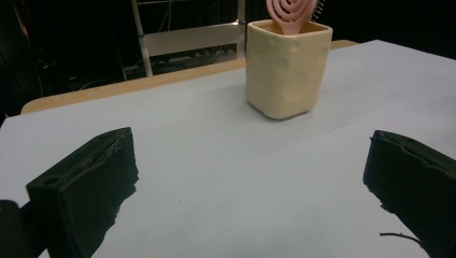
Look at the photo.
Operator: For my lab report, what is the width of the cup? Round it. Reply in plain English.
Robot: To grasp the cup, the gripper must open about 10 cm.
